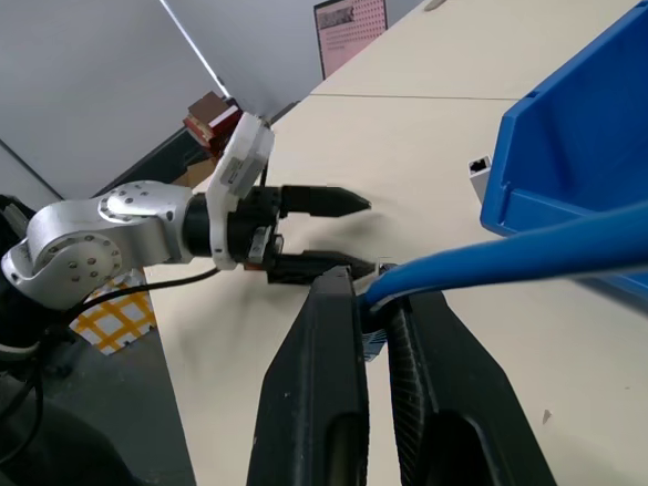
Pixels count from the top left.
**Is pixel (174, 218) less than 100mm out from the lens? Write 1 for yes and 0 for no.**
0

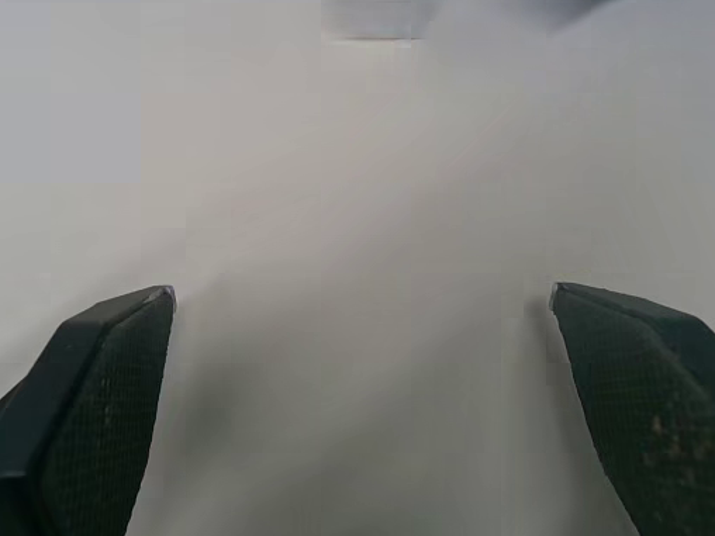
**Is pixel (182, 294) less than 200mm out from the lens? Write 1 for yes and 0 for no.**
1

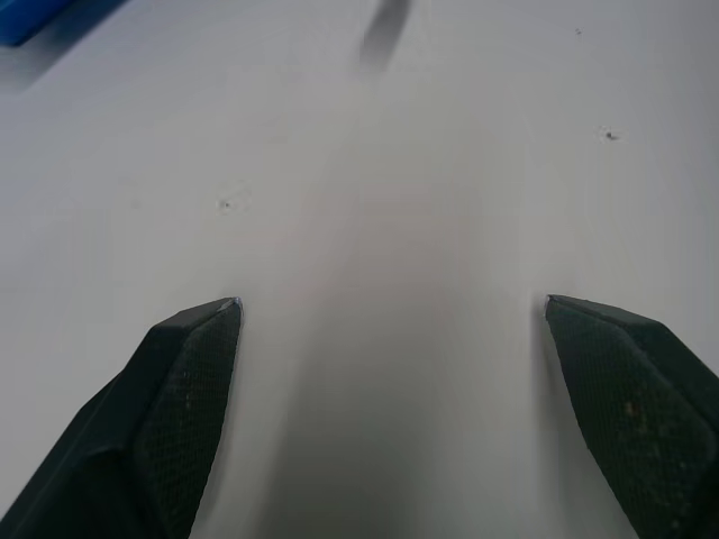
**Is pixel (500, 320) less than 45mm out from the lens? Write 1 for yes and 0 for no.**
0

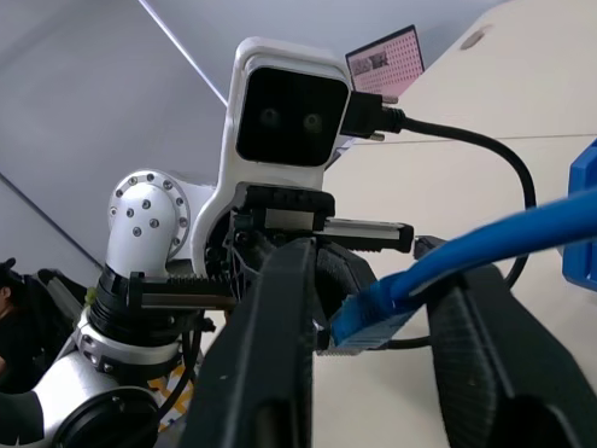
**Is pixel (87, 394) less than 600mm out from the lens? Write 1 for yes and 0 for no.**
1

